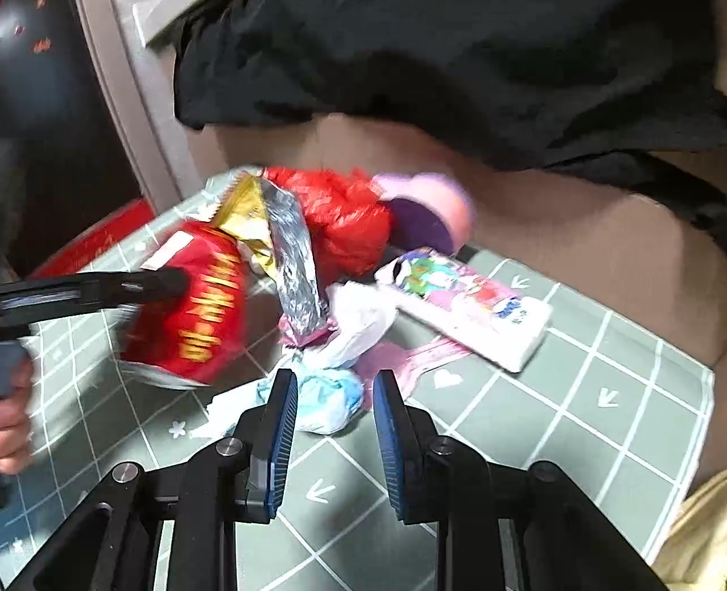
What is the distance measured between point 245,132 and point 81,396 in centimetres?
42.6

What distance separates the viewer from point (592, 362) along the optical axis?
0.190 meters

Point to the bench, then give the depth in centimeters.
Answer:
(592, 415), 16.6 centimeters

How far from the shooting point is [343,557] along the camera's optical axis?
13.6 centimetres

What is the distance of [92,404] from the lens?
21.2 cm

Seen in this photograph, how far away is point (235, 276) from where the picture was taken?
0.197m

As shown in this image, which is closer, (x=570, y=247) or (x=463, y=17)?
(x=463, y=17)

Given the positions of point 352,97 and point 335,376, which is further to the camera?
point 352,97

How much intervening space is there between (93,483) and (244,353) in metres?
0.156

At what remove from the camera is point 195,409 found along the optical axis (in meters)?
0.207

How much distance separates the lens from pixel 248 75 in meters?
0.333

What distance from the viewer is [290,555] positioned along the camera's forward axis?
0.138 metres

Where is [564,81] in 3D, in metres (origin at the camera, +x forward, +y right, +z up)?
(0.139, 0.111, 0.113)

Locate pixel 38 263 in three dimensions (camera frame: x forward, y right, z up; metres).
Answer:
(1.389, -1.906, 0.179)

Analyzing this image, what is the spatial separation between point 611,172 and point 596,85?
0.054 metres

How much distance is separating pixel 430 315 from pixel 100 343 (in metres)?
0.297

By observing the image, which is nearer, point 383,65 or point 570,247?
point 383,65

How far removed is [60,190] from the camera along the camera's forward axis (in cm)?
135.2
